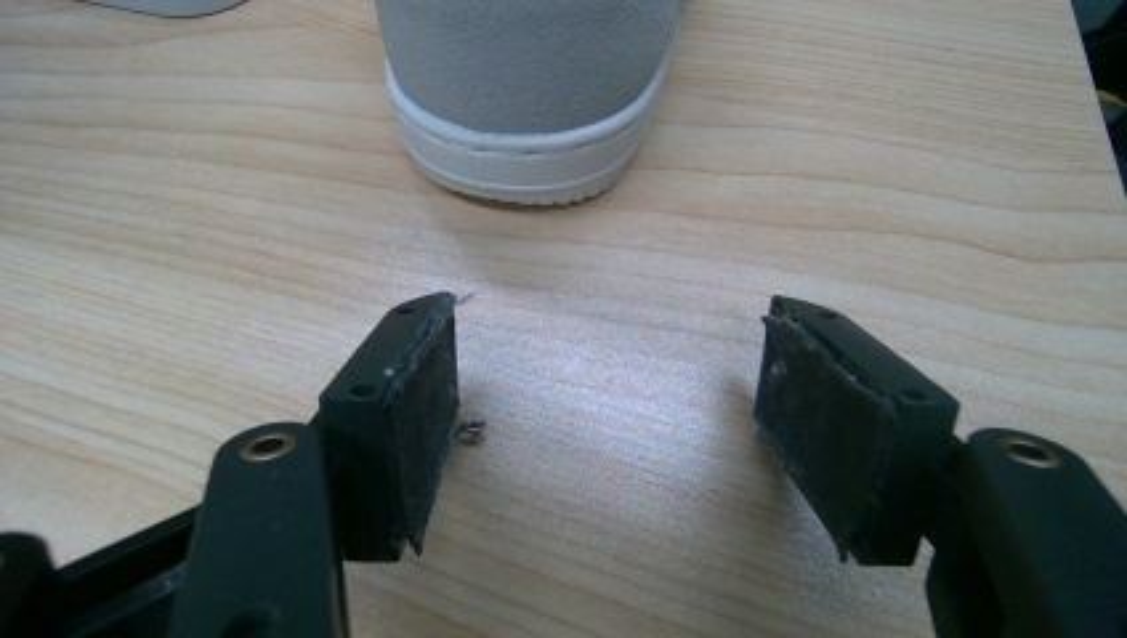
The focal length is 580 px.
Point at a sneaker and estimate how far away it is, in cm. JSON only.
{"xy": [527, 78], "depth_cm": 10.0}
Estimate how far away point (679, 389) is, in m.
0.110
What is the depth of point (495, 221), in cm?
12.8
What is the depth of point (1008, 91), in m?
0.152
